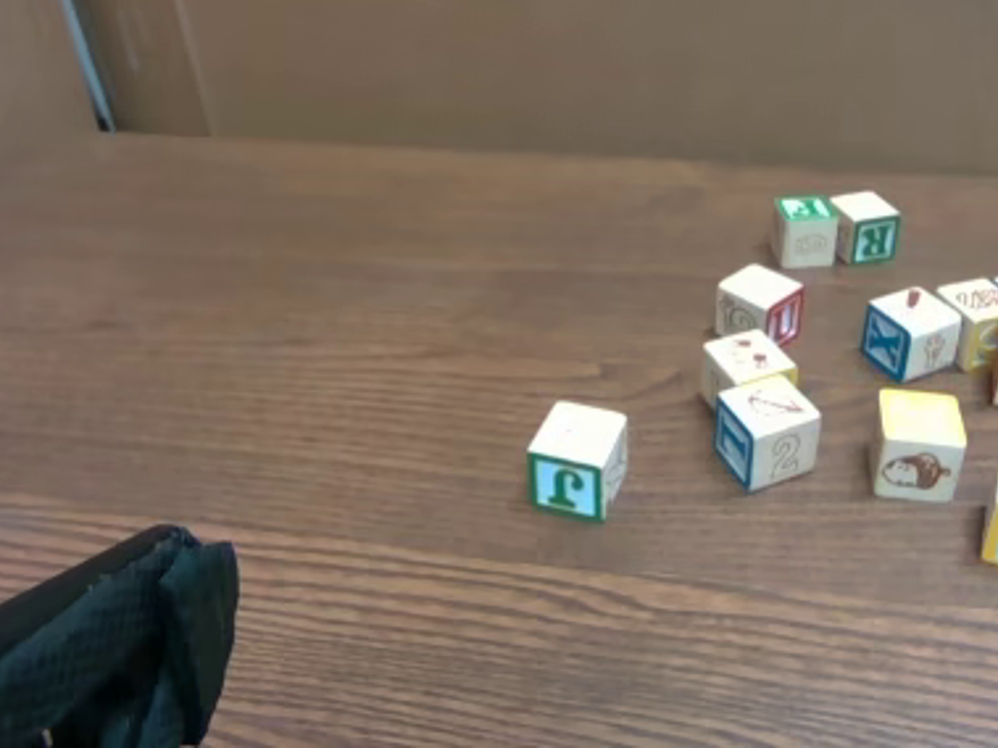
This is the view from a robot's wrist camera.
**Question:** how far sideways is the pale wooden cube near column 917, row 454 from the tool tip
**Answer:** Taken left-right from the claw, the pale wooden cube near column 917, row 454 is located 10.9 cm to the right.

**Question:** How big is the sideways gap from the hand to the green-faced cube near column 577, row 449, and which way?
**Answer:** With respect to the gripper tips, the lateral displacement of the green-faced cube near column 577, row 449 is 1.7 cm to the left.

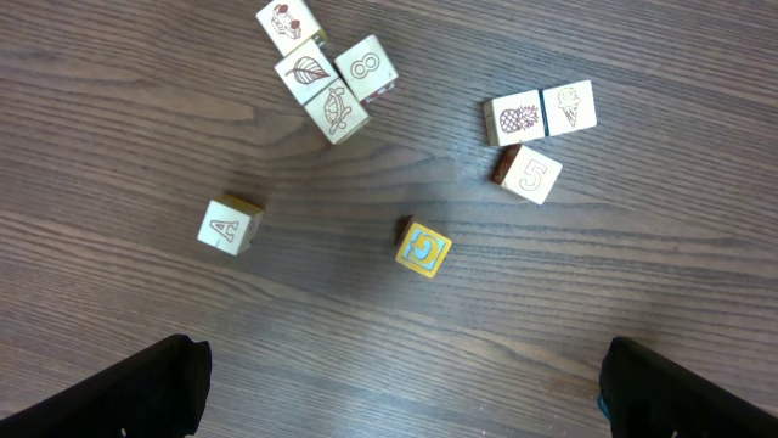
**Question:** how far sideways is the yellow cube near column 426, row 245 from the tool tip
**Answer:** Taken left-right from the claw, the yellow cube near column 426, row 245 is located 2.4 cm to the right.

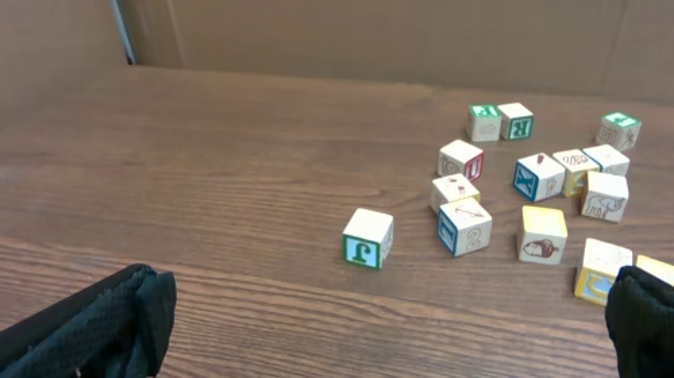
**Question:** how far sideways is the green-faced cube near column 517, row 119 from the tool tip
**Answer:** Taken left-right from the claw, the green-faced cube near column 517, row 119 is located 15.6 cm to the right.

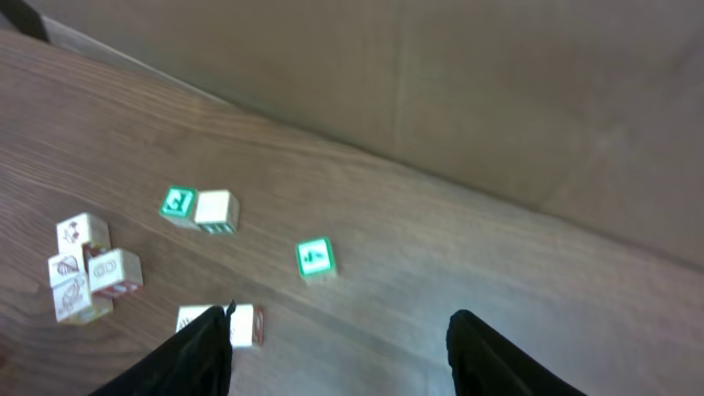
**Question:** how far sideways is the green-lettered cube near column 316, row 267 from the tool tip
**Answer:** Taken left-right from the claw, the green-lettered cube near column 316, row 267 is located 2.8 cm to the left.

